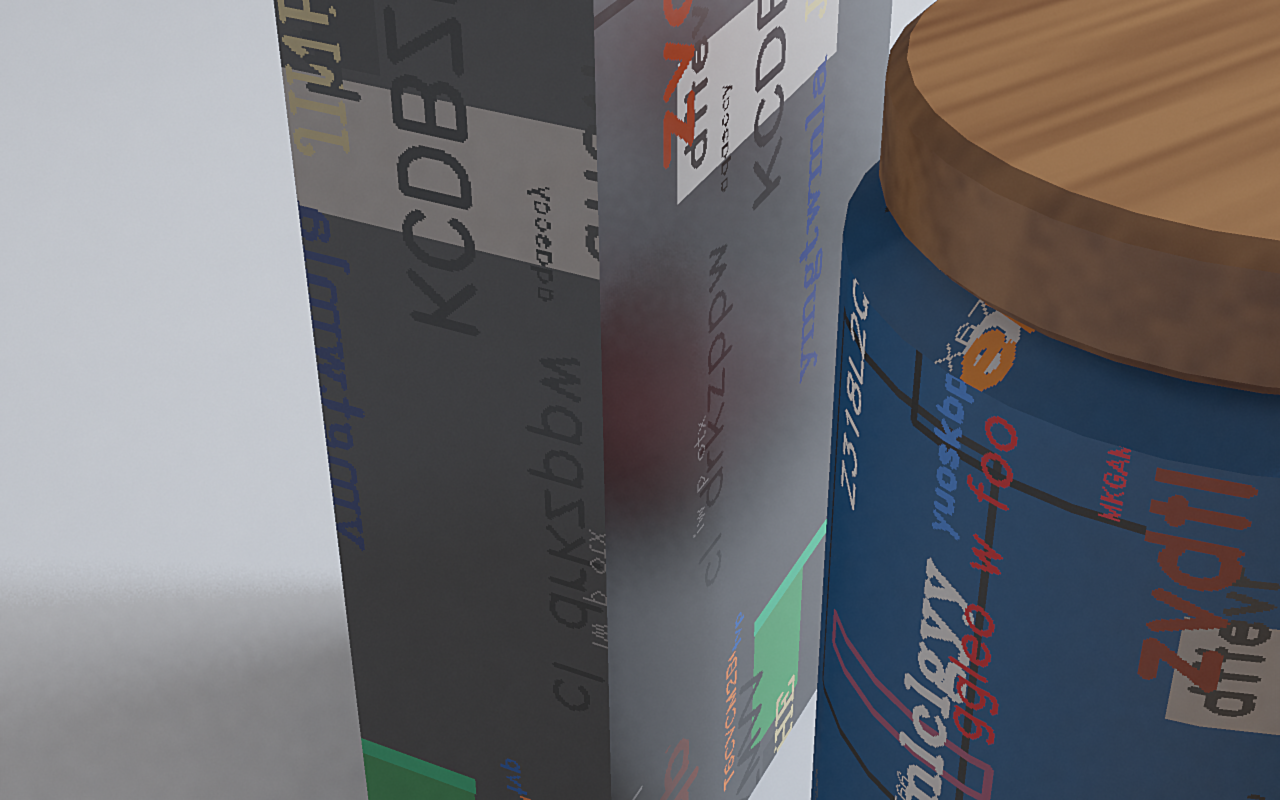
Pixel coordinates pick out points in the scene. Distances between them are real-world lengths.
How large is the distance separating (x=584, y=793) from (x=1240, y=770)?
9.9 cm

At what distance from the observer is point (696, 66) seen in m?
0.220

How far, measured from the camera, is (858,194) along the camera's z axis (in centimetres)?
20.7

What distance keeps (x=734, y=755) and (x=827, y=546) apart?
0.087 metres

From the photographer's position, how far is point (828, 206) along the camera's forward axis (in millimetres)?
276

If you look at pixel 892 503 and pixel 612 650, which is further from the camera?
pixel 612 650

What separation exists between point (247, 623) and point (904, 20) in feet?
1.078

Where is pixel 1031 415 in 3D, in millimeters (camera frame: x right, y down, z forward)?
(35, 1, 173)

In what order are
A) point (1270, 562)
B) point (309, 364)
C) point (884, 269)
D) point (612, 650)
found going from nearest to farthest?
point (1270, 562) → point (884, 269) → point (612, 650) → point (309, 364)

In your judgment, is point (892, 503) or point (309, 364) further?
point (309, 364)

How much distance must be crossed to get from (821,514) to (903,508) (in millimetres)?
119

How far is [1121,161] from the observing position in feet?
0.561

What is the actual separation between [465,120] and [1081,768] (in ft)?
0.307

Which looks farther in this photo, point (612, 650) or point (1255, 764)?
point (612, 650)

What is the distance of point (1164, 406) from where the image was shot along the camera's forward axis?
16.8 cm

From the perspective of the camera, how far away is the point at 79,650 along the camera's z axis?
346 mm

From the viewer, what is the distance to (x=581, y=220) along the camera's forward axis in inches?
8.16

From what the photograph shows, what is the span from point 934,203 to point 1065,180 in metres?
0.015

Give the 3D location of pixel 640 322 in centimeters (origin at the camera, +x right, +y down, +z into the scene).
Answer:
(0.0, -0.9, 22.4)

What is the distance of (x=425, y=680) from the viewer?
0.259m

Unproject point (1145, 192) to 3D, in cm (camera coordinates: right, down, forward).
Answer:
(4.4, -1.8, 16.6)

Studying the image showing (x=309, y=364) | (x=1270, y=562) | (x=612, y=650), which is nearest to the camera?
(x=1270, y=562)

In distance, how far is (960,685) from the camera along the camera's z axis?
0.195 metres
